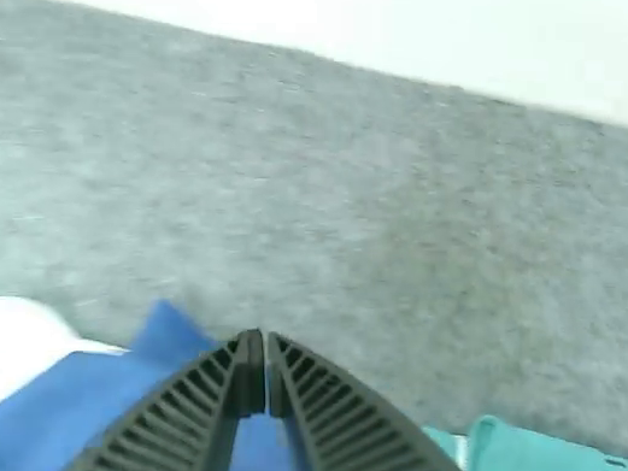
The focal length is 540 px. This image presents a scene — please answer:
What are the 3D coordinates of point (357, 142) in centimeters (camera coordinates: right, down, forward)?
(2.7, -5.8, 34.6)

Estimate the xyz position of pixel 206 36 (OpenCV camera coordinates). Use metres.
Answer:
(-0.071, -0.131, 0.364)

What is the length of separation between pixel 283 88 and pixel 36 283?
19.0 centimetres

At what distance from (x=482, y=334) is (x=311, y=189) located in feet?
0.426

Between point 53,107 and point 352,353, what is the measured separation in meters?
0.235

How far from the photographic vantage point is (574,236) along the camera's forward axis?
33.7 centimetres

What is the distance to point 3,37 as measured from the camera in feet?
1.143

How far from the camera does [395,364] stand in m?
0.299

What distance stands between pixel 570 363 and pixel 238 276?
19.3 cm

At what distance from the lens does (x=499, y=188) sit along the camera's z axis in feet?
1.128

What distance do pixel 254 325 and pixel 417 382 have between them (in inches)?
3.71

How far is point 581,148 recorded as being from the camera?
360 mm

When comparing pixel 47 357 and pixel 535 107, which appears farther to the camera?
pixel 535 107

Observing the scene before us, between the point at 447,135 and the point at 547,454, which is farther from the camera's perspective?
the point at 447,135

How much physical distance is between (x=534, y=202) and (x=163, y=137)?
232 millimetres

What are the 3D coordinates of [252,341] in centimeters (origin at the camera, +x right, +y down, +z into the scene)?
(-1.5, 2.5, 12.7)

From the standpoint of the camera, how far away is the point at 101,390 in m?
0.201

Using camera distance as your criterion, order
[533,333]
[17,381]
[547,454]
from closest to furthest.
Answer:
[17,381], [547,454], [533,333]

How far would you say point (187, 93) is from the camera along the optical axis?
0.347 metres

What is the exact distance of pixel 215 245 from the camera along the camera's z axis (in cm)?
31.3

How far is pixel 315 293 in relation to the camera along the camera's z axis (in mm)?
309

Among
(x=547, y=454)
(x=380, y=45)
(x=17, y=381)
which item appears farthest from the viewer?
(x=380, y=45)
